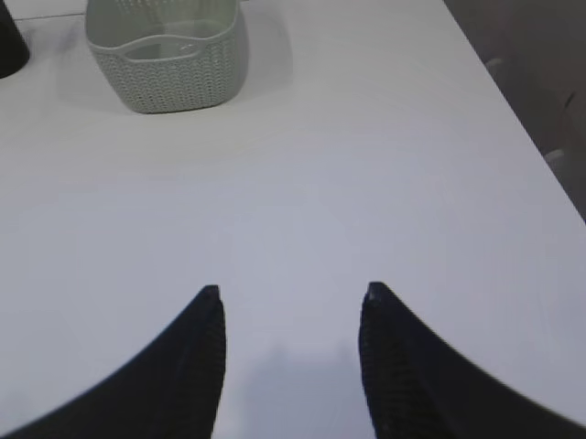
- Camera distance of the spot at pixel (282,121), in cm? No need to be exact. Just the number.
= 49
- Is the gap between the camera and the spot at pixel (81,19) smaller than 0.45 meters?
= Nope.
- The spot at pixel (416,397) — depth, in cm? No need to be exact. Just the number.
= 8
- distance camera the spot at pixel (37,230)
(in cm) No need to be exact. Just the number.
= 41
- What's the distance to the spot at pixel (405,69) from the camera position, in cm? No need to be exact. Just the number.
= 54
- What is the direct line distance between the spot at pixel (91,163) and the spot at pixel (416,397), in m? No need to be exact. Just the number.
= 0.45
